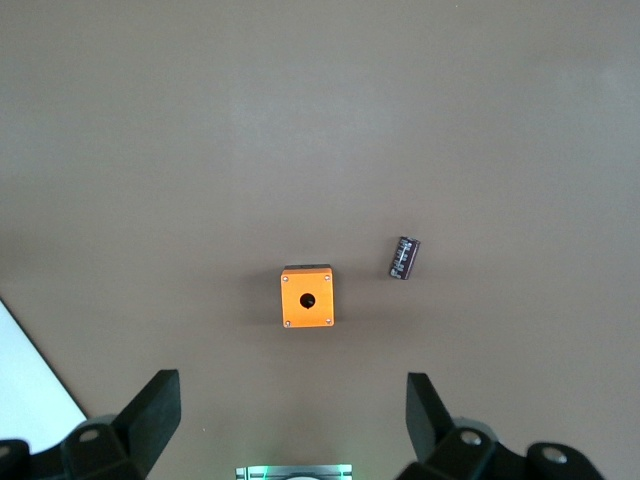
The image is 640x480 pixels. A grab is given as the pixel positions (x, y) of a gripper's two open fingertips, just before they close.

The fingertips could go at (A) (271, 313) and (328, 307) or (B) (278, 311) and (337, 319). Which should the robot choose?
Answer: B

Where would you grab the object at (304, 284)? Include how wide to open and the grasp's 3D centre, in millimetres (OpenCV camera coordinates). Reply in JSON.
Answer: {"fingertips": [[277, 295], [338, 292]], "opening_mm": 90, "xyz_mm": [-22, 77, 572]}

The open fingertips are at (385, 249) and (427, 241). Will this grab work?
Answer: Yes

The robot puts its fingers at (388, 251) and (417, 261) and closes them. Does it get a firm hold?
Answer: Yes

